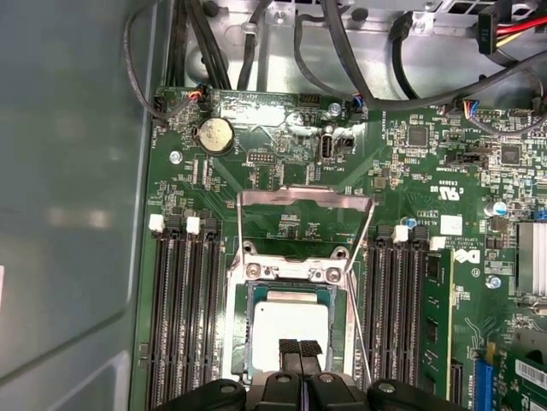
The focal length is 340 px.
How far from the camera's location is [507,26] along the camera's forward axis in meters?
0.170

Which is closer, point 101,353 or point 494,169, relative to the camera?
point 101,353

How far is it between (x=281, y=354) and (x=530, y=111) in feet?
0.681

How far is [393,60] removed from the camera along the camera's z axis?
0.707 feet

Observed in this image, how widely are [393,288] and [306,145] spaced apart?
100 mm

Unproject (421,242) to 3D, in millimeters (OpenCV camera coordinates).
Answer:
(84, 18, 191)

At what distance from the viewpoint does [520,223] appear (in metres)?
0.200

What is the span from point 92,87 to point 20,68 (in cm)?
4.3

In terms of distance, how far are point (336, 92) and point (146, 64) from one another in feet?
0.369

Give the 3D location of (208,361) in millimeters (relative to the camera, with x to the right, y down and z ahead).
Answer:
(-38, 88, 195)

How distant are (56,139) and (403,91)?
0.194 meters

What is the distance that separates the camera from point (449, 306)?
167mm

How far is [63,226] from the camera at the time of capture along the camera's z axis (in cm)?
12.8

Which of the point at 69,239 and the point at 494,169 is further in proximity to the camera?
the point at 494,169

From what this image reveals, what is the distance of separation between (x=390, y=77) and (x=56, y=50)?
0.188 metres

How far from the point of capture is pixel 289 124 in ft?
0.677

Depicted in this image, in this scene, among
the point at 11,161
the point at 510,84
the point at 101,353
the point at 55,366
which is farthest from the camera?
the point at 510,84

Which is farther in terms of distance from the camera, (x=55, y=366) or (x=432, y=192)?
(x=432, y=192)

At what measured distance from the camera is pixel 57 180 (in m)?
0.123

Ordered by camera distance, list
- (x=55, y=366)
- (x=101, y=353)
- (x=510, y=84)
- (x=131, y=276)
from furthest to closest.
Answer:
(x=510, y=84)
(x=131, y=276)
(x=101, y=353)
(x=55, y=366)

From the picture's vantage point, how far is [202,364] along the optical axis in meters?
0.195

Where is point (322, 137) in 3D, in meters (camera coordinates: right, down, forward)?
(0.028, -0.041, 0.192)

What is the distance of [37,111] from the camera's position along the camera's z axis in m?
0.109
